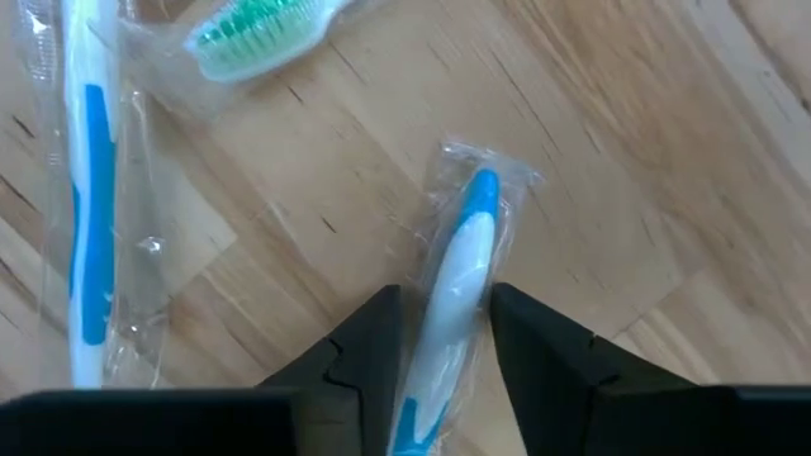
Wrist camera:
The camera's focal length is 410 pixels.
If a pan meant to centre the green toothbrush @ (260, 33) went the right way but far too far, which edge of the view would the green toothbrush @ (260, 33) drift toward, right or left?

right

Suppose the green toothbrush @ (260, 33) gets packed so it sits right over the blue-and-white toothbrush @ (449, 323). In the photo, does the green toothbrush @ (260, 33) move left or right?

right

